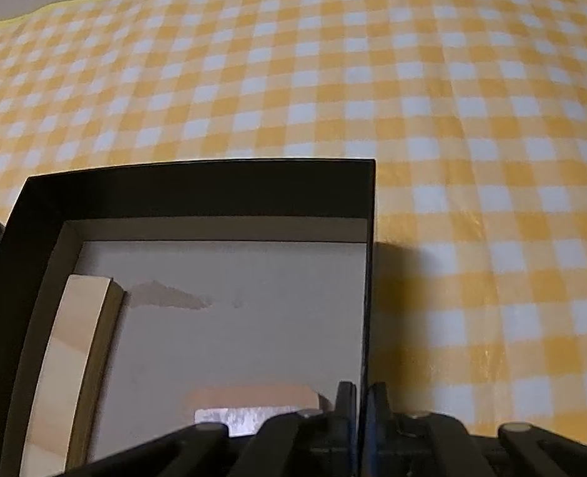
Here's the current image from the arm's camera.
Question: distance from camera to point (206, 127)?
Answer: Approximately 330 mm.

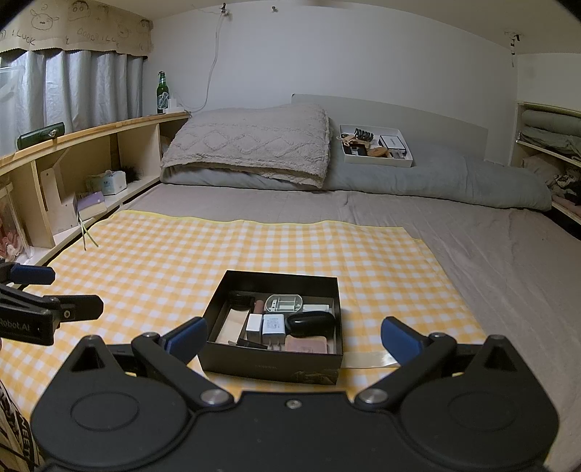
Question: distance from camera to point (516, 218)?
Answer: Approximately 940 mm.

